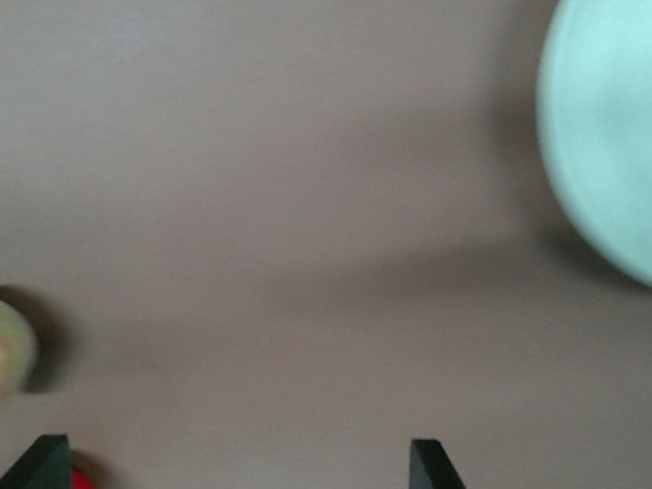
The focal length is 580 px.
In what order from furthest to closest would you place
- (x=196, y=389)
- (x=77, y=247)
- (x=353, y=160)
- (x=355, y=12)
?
1. (x=196, y=389)
2. (x=77, y=247)
3. (x=353, y=160)
4. (x=355, y=12)

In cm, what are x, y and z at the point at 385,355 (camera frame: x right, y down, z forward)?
(3.5, 6.8, 35.7)

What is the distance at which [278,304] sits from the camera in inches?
13.85

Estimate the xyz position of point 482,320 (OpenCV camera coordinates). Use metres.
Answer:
(0.091, 0.045, 0.346)

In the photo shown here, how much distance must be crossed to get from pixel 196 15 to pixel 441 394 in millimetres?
263

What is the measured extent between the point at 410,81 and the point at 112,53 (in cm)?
16.4

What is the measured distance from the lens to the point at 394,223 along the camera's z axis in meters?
0.332

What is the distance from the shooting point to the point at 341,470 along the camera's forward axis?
385 millimetres

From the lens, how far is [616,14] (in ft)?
0.940

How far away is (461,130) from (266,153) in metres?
0.106

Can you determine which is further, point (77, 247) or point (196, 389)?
point (196, 389)

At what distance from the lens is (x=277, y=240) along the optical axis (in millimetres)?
340

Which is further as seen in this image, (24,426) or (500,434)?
(24,426)

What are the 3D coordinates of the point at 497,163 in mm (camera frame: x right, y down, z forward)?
(92, -44, 318)

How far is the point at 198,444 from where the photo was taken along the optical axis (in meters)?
0.387

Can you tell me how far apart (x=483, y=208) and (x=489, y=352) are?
0.290ft

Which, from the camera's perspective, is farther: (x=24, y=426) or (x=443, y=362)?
(x=24, y=426)

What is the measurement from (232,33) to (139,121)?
0.073 metres

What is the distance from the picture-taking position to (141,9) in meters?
0.305

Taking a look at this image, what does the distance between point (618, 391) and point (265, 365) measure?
211 millimetres

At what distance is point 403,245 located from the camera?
336 mm

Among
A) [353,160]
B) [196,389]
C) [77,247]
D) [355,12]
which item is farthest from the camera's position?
[196,389]

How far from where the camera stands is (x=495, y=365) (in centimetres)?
35.4
